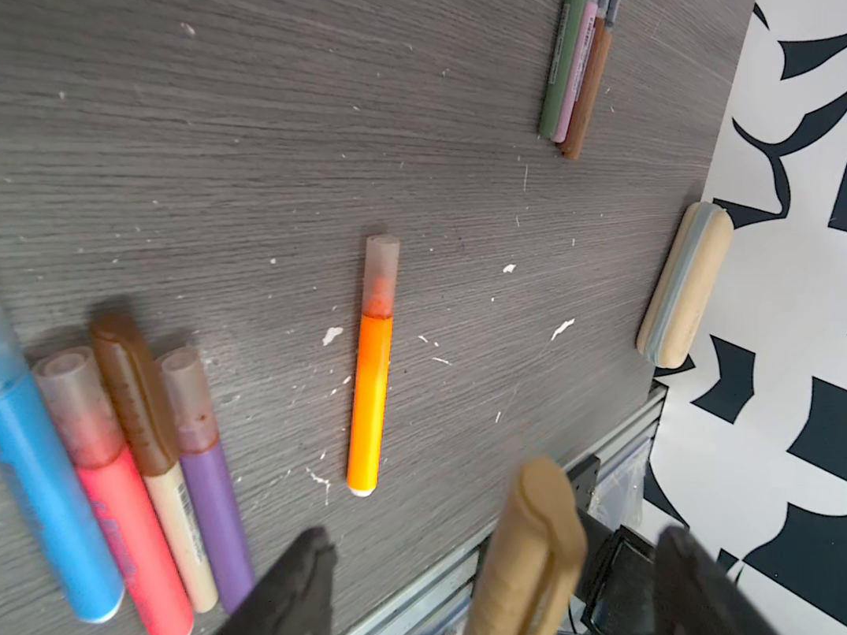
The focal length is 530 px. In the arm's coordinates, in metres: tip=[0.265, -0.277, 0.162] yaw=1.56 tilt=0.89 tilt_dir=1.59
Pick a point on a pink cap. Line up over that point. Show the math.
Pink cap: pixel (68, 376)
Where the gripper would land: (139, 293)
Gap right in the picture ~ -0.027 m
Gap up in the picture ~ -0.011 m
Picture right, in the arm's axes = (cos(yaw), sin(yaw)) = (cos(1.56), sin(1.56)) = (0.011, 1.000)
Picture up, in the arm's axes = (-sin(yaw), cos(yaw)) = (-1.000, 0.011)
Move = gap right * picture right + gap up * picture up = -0.027 * (0.011, 1.000) + (-0.011) * (-1.000, 0.011) = (0.011, -0.027) m
New position = tip + move = (0.265, -0.277) + (0.011, -0.027) = (0.276, -0.304) m
Length of the move = sqrt(0.011**2 + (-0.027)**2) = 0.029 m
Lined up before moving (within 0.02 m)? 0.029 >= 0.02, so no
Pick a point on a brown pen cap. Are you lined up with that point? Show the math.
Brown pen cap: pixel (131, 373)
Where the gripper would land: (139, 293)
Gap right in the picture ~ -0.012 m
Gap up in the picture ~ -0.018 m
Picture right, in the arm's axes = (cos(yaw), sin(yaw)) = (cos(1.56), sin(1.56)) = (0.011, 1.000)
Picture up, in the arm's axes = (-sin(yaw), cos(yaw)) = (-1.000, 0.011)
Move = gap right * picture right + gap up * picture up = -0.012 * (0.011, 1.000) + (-0.018) * (-1.000, 0.011) = (0.018, -0.012) m
New position = tip + move = (0.265, -0.277) + (0.018, -0.012) = (0.283, -0.289) m
Length of the move = sqrt(0.018**2 + (-0.012)**2) = 0.022 m
Lined up (within 0.02 m)? 0.022 >= 0.02, so no
